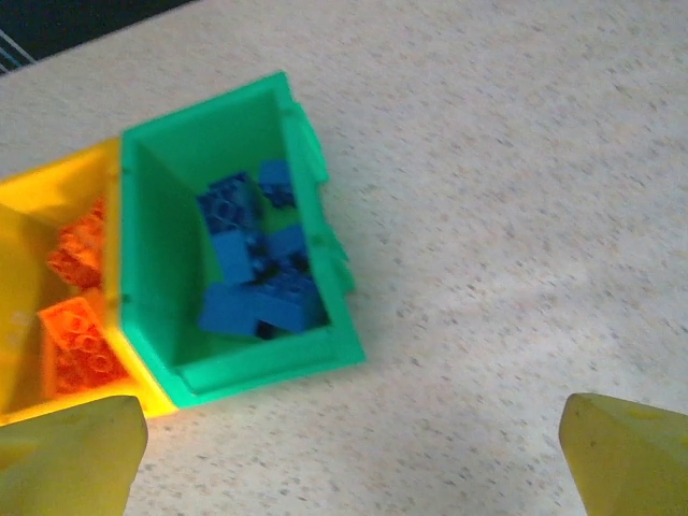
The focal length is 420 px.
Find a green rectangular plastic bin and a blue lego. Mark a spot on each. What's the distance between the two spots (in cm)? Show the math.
Green rectangular plastic bin: at (191, 147), depth ≈ 29.3 cm
Blue lego: at (275, 176), depth ≈ 29.2 cm
Offset in the image plane ≈ 6.3 cm
Depth offset = 29.3 - 29.2 = 0.1 cm
Distance = √(offset in the image plane² + depth offset²) = √(6.3² + 0.1²) = 6.3 cm
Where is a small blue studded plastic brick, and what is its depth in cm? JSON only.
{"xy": [287, 301], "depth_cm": 24.2}
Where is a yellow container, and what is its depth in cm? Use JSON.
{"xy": [41, 199], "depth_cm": 30.5}
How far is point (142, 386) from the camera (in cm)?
24.4
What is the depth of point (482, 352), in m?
0.25
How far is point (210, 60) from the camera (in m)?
0.40
